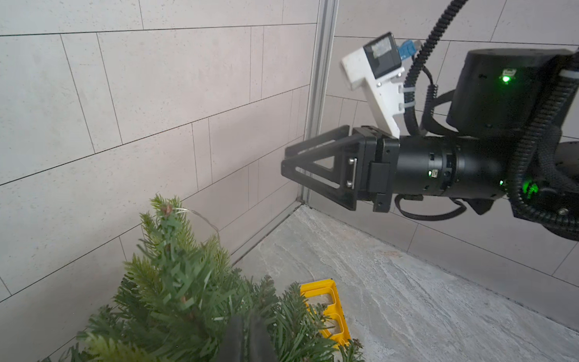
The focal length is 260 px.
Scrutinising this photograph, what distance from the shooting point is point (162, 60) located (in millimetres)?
337

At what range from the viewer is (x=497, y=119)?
0.715 ft

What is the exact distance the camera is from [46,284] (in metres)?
0.303

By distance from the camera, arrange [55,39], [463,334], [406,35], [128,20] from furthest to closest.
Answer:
[406,35]
[463,334]
[128,20]
[55,39]

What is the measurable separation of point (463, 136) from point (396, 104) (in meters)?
0.059

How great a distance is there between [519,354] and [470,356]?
0.087 meters

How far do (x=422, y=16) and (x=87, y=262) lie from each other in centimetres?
73.2

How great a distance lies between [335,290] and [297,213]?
9.63 inches

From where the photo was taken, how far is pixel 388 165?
0.242 m

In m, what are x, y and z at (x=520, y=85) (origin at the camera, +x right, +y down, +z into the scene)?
(0.153, -0.061, 0.205)

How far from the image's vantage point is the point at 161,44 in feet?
1.079

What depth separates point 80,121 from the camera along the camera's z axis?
27.9 centimetres

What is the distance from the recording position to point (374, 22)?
60.4cm

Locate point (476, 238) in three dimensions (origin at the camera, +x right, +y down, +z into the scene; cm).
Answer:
(41.3, 12.0, 67.3)

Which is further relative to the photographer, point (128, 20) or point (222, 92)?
point (222, 92)

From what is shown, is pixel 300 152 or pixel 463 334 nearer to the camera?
pixel 300 152

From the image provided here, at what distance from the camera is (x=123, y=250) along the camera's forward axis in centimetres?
39.0

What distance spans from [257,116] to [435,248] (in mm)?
550

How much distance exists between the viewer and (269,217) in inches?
28.63

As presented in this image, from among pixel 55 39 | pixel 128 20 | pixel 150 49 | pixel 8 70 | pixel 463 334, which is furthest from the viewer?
pixel 463 334

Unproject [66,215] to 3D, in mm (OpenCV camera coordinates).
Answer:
(-293, 43, 299)

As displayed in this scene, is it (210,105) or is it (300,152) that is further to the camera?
(210,105)

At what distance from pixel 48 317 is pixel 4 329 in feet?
0.158
